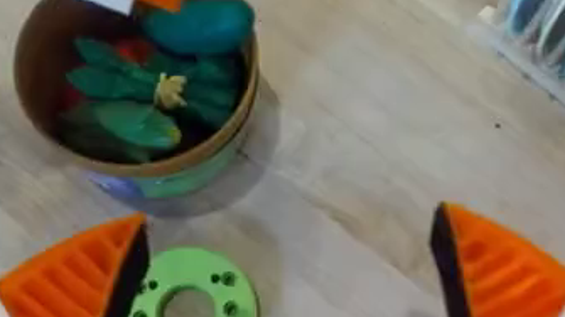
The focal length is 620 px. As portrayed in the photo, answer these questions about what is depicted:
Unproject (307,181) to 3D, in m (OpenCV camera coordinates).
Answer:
(0.018, 0.016, 0.438)

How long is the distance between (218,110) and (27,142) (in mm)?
164

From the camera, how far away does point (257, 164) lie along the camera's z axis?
0.441m

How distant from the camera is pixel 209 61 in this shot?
383 mm

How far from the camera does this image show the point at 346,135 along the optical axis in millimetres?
451

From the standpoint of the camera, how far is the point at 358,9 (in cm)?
49.1

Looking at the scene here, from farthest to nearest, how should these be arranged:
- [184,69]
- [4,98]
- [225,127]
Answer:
[4,98]
[184,69]
[225,127]

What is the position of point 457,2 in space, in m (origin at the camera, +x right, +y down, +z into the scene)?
(0.137, -0.122, 0.495)

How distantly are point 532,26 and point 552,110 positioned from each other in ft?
0.225

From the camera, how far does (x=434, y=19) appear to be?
0.489 m

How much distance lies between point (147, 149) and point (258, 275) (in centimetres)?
12.2

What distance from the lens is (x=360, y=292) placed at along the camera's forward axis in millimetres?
411

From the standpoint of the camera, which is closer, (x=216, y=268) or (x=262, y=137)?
(x=216, y=268)

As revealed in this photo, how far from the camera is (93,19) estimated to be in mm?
398

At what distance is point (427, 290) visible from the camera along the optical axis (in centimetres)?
41.2

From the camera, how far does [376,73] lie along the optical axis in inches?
18.53

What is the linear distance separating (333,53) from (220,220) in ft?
0.510

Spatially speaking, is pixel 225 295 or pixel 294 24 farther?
pixel 294 24

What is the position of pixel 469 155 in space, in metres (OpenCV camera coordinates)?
(0.134, -0.001, 0.448)

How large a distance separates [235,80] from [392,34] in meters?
0.158

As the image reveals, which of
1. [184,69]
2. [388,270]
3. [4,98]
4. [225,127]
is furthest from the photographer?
[4,98]

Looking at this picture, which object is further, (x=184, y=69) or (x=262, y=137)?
(x=262, y=137)

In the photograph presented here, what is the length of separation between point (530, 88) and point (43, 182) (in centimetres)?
36.2
